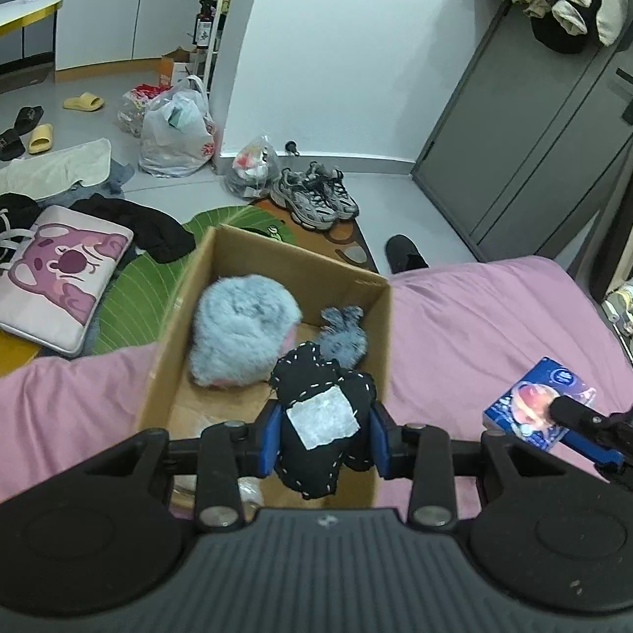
Would you mind estimating how wide the fluffy blue-grey plush near column 244, row 317 is in centimetres?
Answer:
7.3 cm
Tell me the distance from the viewpoint to the cardboard box near column 320, row 281. In centimetres, please.
Answer:
29.7 cm
Now find how far the pink bedspread near column 470, row 326 is from the fluffy blue-grey plush near column 244, row 317. In centimetres, please.
Answer:
28.4 cm
Guess how far the pink cushion near column 20, row 428 is from the lens. In centimetres, please.
Answer:
21.4 cm
Seen from the camera, which is farther off, the fluffy blue-grey plush near column 244, row 317 or the pink bedspread near column 470, row 326?
Answer:
the pink bedspread
